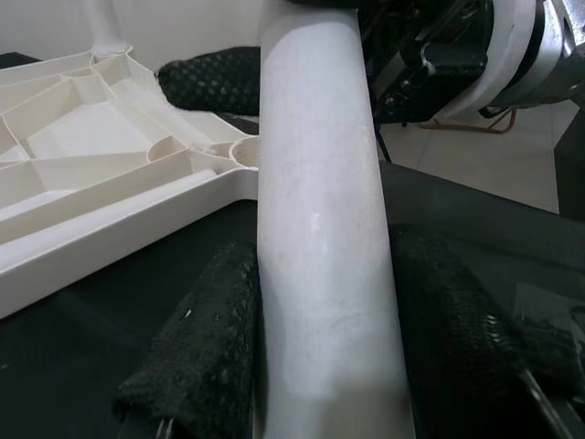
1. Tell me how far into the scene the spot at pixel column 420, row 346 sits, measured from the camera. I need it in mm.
Approximately 72 mm.
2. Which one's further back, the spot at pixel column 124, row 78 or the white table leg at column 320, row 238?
The spot at pixel column 124, row 78.
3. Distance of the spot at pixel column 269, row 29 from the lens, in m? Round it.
Approximately 0.11 m.
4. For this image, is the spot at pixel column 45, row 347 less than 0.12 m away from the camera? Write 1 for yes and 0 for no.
0
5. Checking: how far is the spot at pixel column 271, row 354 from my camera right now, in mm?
Approximately 78 mm.
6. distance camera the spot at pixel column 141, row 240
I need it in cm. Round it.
Approximately 26 cm.
